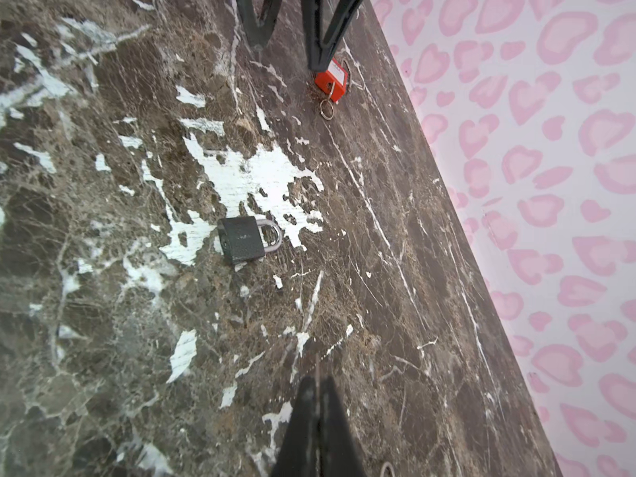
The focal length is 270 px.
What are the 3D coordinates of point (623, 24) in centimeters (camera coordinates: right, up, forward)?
(45.6, 30.1, 40.5)

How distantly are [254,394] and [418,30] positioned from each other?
2.371 feet

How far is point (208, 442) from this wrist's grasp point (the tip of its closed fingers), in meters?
0.104

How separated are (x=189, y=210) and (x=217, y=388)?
0.111 metres

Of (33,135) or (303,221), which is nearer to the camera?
(33,135)

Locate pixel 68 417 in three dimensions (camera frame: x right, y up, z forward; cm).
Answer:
(-11.5, -7.7, 12.1)

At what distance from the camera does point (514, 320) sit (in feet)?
1.761

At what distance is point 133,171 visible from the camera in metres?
0.173

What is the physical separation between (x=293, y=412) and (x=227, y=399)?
117 mm

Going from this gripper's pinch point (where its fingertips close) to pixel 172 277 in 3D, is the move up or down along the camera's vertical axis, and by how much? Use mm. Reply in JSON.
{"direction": "up", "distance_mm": 28}

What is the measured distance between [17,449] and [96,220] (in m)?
0.101

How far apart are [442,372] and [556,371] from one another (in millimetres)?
345

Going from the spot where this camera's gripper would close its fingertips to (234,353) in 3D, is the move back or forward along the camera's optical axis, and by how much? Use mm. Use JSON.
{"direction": "forward", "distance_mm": 84}

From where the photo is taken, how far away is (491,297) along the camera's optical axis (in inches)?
22.06

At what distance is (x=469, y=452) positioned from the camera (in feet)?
1.040

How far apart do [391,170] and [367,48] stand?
0.857 feet

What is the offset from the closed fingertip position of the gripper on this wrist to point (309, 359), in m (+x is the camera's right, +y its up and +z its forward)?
(-0.005, -0.040, 0.121)

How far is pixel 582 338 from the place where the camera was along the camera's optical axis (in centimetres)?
47.2

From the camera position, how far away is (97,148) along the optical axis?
163mm

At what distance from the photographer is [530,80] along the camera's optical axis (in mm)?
481

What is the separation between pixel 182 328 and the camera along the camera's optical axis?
16.3 centimetres

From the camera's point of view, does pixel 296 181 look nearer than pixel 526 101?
Yes

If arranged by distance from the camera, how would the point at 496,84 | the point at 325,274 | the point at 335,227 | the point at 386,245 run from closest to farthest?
the point at 325,274 → the point at 335,227 → the point at 386,245 → the point at 496,84

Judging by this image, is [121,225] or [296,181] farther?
[296,181]

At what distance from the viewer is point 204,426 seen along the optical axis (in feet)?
0.505

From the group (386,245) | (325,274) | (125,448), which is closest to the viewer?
(125,448)

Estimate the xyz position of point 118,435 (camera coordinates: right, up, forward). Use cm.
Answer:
(-9.8, -9.1, 13.0)
